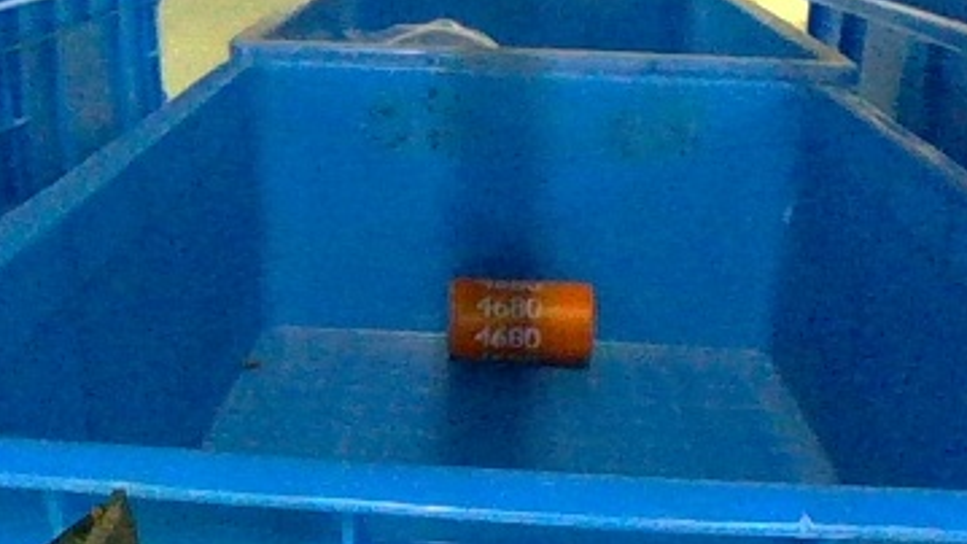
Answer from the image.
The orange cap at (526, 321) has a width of 4cm.
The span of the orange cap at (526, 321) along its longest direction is 8cm.
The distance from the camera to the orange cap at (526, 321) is 57cm.
